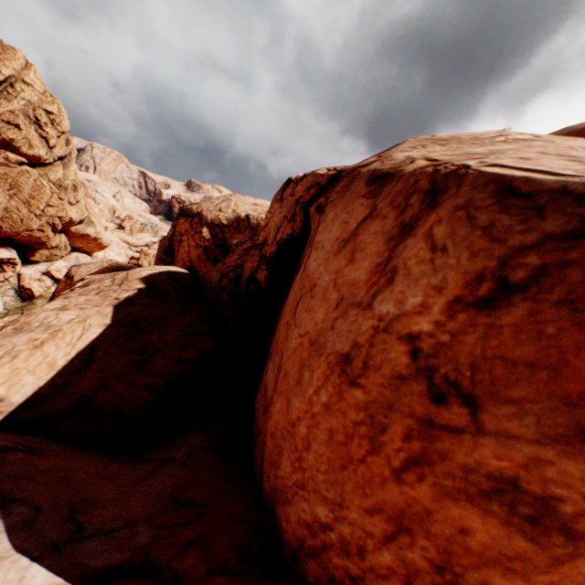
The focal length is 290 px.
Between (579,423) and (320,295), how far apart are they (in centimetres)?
462

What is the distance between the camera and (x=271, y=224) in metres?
13.5

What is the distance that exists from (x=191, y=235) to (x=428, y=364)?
20.3 m

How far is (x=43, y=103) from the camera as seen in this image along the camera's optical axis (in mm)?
38594

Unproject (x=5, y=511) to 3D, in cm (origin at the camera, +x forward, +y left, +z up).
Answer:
(486, 478, -364)

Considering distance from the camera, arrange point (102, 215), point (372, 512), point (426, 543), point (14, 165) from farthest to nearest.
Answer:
point (102, 215) → point (14, 165) → point (372, 512) → point (426, 543)

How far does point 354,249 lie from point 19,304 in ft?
174

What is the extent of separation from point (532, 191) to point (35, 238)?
53.8 meters

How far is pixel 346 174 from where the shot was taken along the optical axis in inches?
371

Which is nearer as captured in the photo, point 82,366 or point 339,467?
point 339,467

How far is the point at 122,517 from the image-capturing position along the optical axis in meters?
5.46

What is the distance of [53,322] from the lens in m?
12.0

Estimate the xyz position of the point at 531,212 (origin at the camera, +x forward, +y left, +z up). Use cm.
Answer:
(329, -269, 90)

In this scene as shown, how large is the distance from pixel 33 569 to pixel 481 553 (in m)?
5.83

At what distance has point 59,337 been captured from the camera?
11031mm

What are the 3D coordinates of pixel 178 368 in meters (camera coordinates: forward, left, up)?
(11.09, 4.32, -2.89)

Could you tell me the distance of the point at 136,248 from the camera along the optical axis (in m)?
66.4

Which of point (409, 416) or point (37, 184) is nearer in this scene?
point (409, 416)

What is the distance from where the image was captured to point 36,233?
1580 inches

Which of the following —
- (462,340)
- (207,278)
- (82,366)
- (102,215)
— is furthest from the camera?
(102,215)

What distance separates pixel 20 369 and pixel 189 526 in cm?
833

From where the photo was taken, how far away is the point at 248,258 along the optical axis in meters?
17.4

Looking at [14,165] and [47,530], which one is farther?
[14,165]
